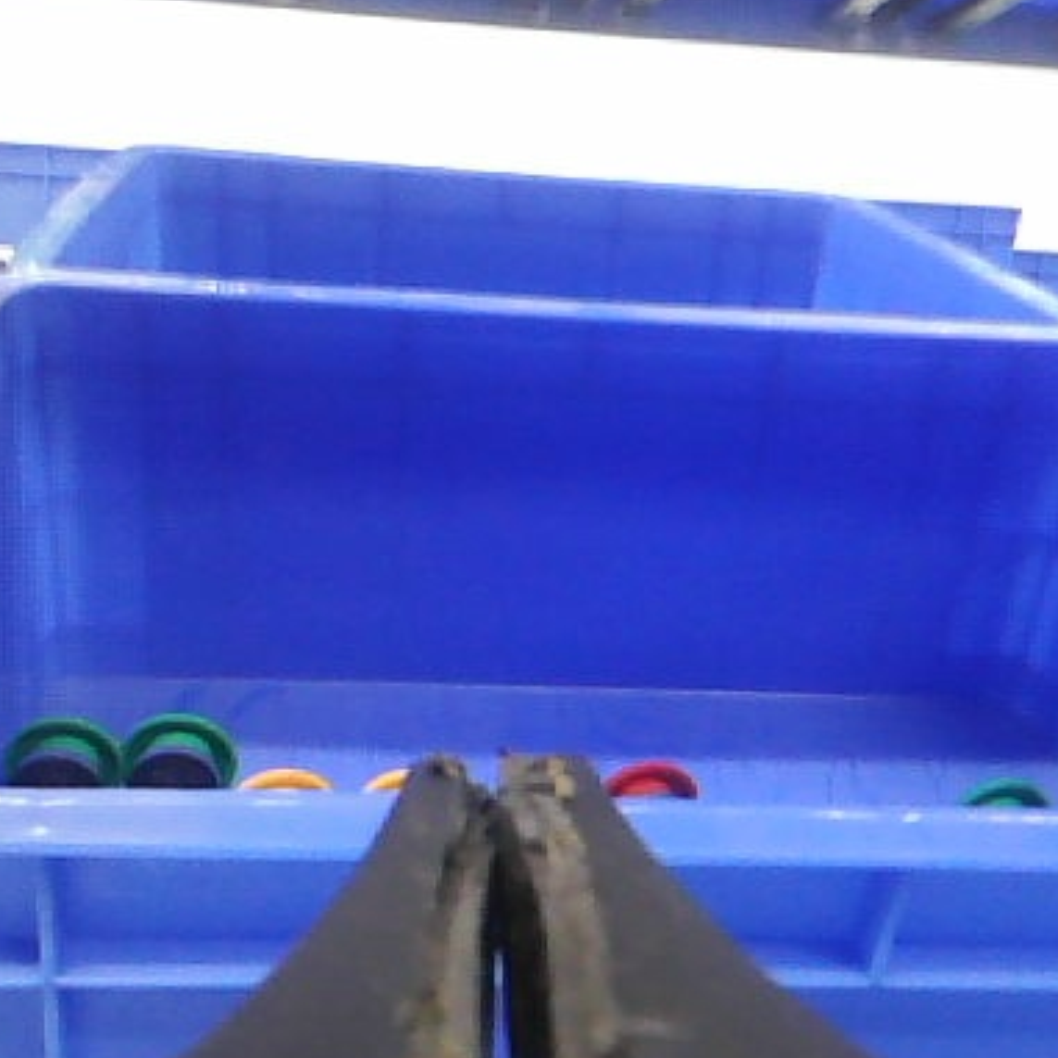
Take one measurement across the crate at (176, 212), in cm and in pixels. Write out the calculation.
Real span ≈ 43.1 cm
Edges: (56, 205), (979, 260)
Span in pixels = √((979 − 56)² + (260 − 205)²) = 925 px
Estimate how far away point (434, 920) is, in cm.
8.4
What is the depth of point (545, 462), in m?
0.52
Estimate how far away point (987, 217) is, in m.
1.40
